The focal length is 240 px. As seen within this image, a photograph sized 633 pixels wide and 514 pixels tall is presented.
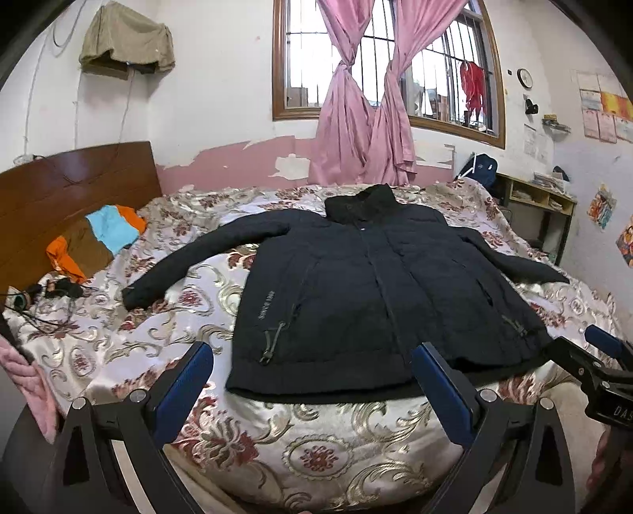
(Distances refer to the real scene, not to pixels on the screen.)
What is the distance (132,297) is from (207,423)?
369 mm

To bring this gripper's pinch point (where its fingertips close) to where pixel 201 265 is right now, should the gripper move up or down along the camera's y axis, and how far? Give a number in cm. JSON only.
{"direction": "up", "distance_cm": 5.0}

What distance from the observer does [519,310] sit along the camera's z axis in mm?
289

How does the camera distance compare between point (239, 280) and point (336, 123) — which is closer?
point (239, 280)

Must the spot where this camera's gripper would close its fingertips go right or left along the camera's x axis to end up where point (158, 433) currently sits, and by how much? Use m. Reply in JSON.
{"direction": "left", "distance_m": 0.050}

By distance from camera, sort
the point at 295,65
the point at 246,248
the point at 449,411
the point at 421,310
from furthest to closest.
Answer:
the point at 295,65 > the point at 246,248 > the point at 421,310 > the point at 449,411

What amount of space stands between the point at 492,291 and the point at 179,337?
1.634 ft

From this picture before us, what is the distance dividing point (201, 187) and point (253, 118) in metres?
0.57

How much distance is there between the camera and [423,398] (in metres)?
0.26

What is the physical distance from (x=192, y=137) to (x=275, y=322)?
1552 mm

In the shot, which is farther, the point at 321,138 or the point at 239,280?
the point at 321,138

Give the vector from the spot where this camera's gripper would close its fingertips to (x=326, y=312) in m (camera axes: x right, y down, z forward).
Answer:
(0.019, 0.014, 0.180)

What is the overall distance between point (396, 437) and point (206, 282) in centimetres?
36.9

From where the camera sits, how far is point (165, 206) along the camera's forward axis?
117.2 cm

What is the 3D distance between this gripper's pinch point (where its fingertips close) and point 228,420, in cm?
18.4

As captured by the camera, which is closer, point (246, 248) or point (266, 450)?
point (266, 450)

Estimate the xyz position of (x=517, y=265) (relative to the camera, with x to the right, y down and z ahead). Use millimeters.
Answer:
(597, -25, 522)

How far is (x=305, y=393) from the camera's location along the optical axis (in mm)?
252

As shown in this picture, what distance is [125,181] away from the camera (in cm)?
98.3

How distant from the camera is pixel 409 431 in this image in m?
0.23

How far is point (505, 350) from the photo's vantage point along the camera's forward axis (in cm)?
23.8

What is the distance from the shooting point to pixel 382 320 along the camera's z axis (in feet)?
0.96

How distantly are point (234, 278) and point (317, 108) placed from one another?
131.9 centimetres

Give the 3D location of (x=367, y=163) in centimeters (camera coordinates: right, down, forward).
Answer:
(33.4, -67.3, 135.0)

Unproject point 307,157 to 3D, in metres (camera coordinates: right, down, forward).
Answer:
(-0.026, -0.723, 1.390)

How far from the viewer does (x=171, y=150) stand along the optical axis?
1305 mm

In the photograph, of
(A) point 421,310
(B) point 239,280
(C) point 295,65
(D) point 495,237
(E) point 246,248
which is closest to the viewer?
(A) point 421,310
